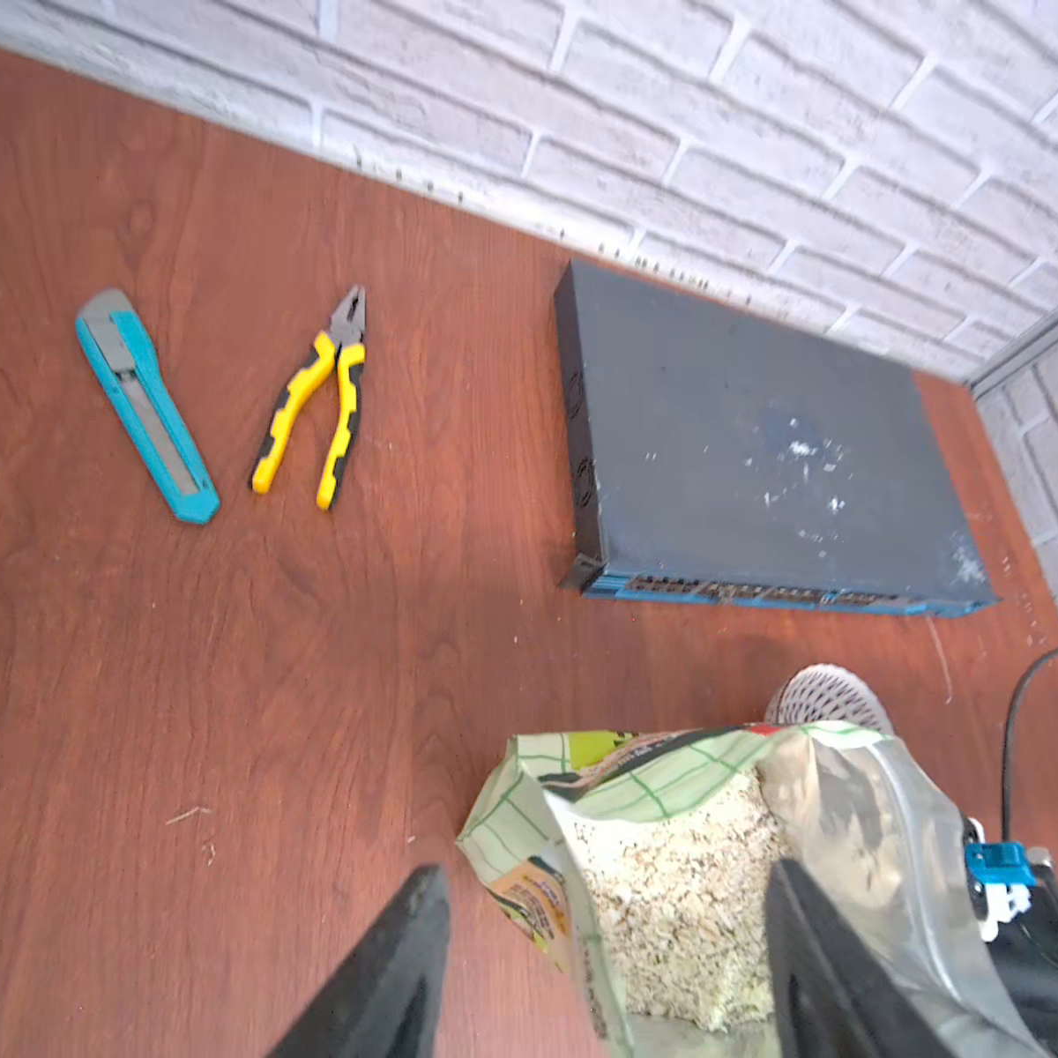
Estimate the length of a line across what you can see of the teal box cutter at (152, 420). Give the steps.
Real size ≈ 15.5 cm
Edges: (94, 297), (202, 524)
Apparent size = √((202 − 94)² + (524 − 297)²) = 251 px
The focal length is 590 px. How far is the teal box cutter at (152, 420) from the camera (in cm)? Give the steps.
Distance = focal length × real size ÷ apparent size = 590 × 15.5 ÷ 251 = 36.4 cm
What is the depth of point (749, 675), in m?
0.478
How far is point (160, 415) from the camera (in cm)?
36.1
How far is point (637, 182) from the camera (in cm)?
59.5
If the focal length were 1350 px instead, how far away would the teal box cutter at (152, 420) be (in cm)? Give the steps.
Distance = focal length × real size ÷ apparent size = 1350 × 15.5 ÷ 251 = 83.4 cm
